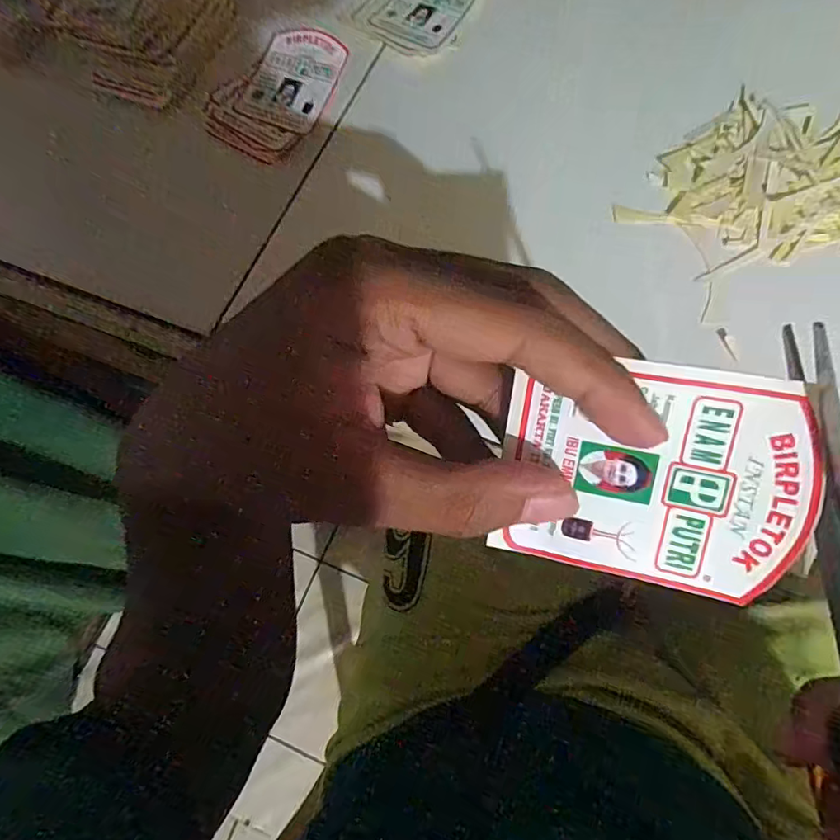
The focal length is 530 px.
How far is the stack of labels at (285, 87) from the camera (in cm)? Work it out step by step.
Opposite edges: (330, 34), (230, 146)
True span ≈ 9.1 cm
Span in pixels = √((330 − 230)² + (146 − 34)²) = 150 px
Distance = focal length × true span / span in pixels = 530 × 9.1 / 150 = 32.2 cm
